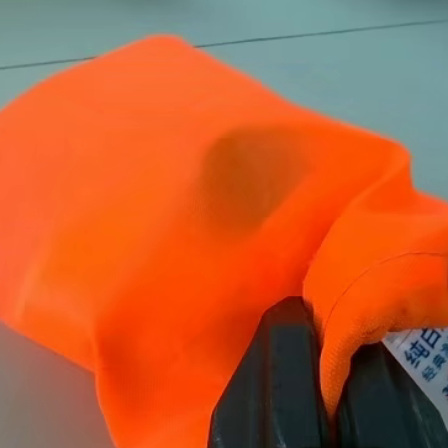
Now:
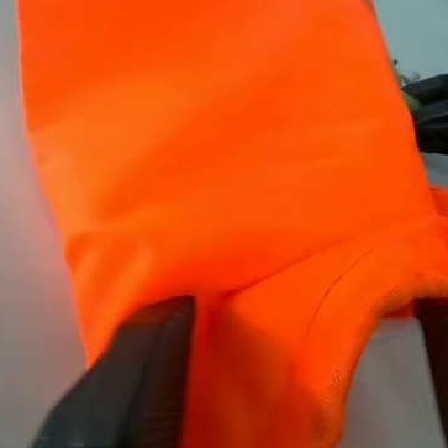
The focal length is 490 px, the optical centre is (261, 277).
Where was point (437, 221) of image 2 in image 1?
moved
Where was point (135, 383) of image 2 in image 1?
on the gripper
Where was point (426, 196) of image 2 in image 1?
moved
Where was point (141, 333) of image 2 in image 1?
on the gripper
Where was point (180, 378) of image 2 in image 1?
on the gripper
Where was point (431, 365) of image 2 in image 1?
on the gripper
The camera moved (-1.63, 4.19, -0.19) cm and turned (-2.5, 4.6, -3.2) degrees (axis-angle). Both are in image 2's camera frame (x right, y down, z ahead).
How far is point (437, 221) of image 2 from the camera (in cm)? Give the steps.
Same point in image 1: it moved, so can't triangulate
Depth: about 11.3 cm
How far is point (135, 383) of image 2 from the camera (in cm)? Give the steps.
Same point in image 1: it moves with the camera, so can't triangulate
Depth: about 6.7 cm
